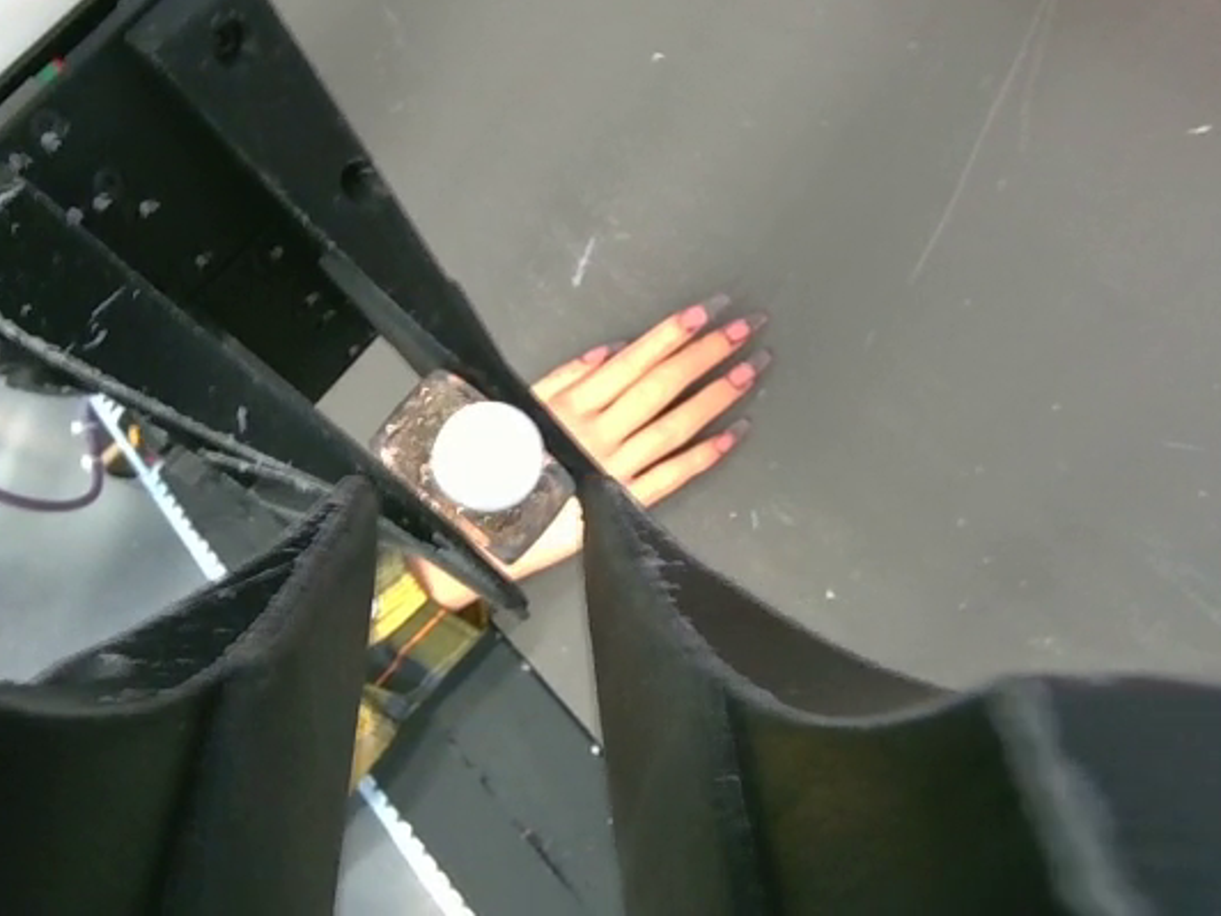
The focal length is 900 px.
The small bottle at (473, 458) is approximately 0.04 metres in width.
